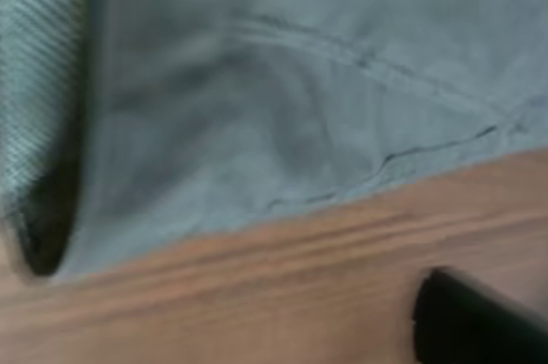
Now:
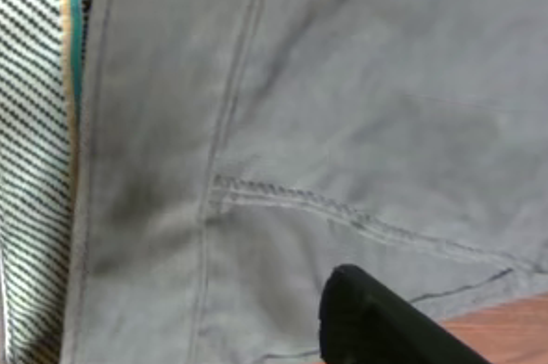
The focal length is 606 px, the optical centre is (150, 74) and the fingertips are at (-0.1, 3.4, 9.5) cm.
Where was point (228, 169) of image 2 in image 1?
[241, 0]
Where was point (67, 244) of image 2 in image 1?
[82, 74]
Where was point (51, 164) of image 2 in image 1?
out of view
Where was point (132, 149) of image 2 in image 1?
out of view
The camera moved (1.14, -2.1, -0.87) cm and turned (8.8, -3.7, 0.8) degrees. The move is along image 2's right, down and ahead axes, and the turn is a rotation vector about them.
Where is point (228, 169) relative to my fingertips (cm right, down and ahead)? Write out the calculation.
Same point in image 1: (241, 0)
Lens distortion: small
Corrected for the turn = (241, 0) rotated by (-8.8, 3.7, -0.8) degrees = (280, 92)
Shift in y = 92 - 169 = -77 px
Pixels from centre = 92 - 74 = 18 px
Depth = (focal length · move down - pixels from centre · move ahead) / shift = (606 · (-2.1) - 18 · (-0.87)) / (-77) = (-1272.6 - (-15.66)) / (-77) = -1256.94 / (-77) = 16.3 cm
Right of the camera = (x - centre x) · depth / focal length = (228 - 150) · 16.3 / 606 = 2.1 cm
Down from the camera = (y - centre y) · depth / focal length = (169 - 74) · 16.3 / 606 = 2.6 cm
Offset = (right, down, depth) - fingertips = (2.1, 2.6, 16.3) - (-0.1, 3.4, 9.5) = (2.2, -0.8, 6.8) cm
Is that point where the fingertips would close? no
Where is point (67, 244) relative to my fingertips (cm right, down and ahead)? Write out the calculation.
Same point in image 1: (82, 74)
Lens distortion: small
Corrected for the turn = (82, 74) rotated by (-8.8, 3.7, -0.8) degrees = (122, 168)
Shift in y = 168 - 244 = -76 px
Pixels from centre = 168 - 74 = 94 px
Depth = (focal length · move down - pixels from centre · move ahead) / shift = (606 · (-2.1) - 94 · (-0.87)) / (-76) = (-1272.6 - (-81.78)) / (-76) = -1190.82 / (-76) = 15.7 cm
Right of the camera = (x - centre x) · depth / focal length = (67 - 150) · 15.7 / 606 = -2.2 cm
Down from the camera = (y - centre y) · depth / focal length = (244 - 74) · 15.7 / 606 = 4.4 cm
Offset = (right, down, depth) - fingertips = (-2.2, 4.4, 15.7) - (-0.1, 3.4, 9.5) = (-2.1, 1.0, 6.2) cm
Is that point where the fingertips would close? no
